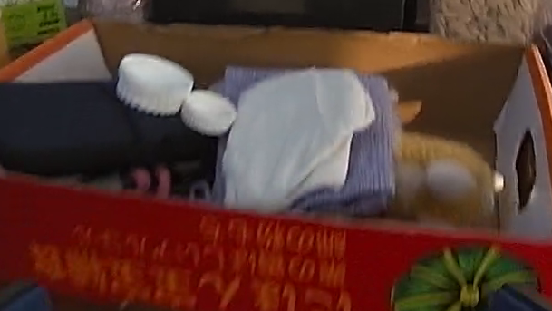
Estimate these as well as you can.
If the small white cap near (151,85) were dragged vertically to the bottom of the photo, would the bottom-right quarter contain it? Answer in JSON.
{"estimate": "no"}
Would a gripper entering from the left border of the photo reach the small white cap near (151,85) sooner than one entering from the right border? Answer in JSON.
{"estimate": "yes"}
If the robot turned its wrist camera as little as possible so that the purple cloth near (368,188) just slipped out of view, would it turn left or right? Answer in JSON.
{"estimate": "left"}
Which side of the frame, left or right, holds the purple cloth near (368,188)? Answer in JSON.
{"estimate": "right"}
